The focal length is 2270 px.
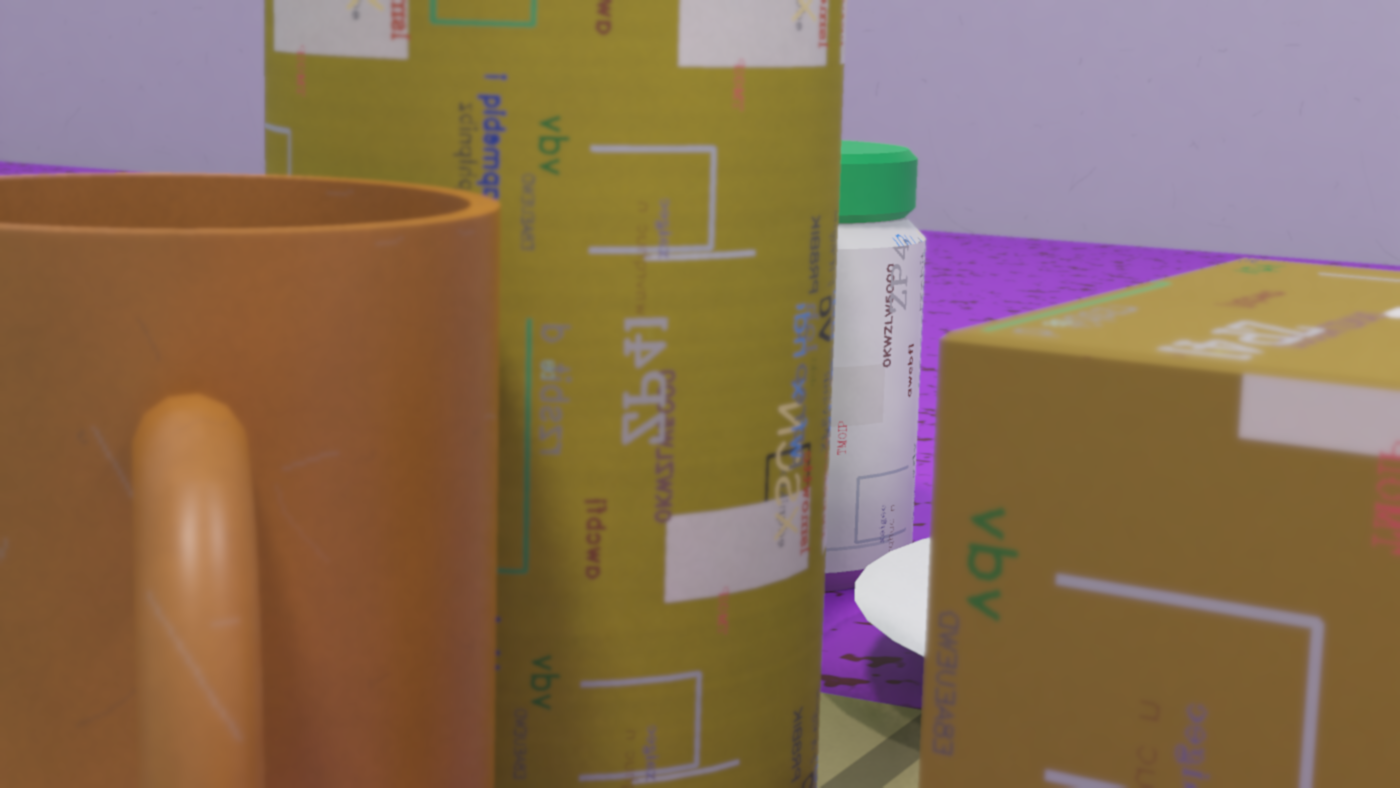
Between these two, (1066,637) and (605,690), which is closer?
(1066,637)

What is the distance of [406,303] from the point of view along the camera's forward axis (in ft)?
0.716

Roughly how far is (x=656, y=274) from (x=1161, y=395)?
76mm

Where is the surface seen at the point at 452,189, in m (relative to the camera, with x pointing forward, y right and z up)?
(0.257, -0.028, 0.023)

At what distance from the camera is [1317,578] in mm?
207

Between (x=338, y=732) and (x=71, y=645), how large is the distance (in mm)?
27

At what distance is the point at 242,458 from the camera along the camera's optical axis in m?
0.191

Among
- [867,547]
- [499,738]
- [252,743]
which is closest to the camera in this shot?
[252,743]

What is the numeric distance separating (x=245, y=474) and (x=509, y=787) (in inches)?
3.87

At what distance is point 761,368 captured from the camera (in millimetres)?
281

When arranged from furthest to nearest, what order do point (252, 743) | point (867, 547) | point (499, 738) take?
point (867, 547) > point (499, 738) > point (252, 743)

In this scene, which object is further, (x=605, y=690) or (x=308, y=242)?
(x=605, y=690)

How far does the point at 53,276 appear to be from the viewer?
0.205 meters

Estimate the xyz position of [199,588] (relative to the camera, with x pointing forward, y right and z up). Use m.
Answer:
(0.180, -0.040, -0.015)

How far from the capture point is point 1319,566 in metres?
0.207

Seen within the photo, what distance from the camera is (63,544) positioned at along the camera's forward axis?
8.23 inches

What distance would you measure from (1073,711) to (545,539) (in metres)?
0.076

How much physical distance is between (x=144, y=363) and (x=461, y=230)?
0.116ft

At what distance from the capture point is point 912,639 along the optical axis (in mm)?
405

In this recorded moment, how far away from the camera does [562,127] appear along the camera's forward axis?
26.4 cm

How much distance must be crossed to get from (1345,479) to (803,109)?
99mm

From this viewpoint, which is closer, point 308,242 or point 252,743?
point 252,743

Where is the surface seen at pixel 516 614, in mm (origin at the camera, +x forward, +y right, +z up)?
(274, -22, -27)
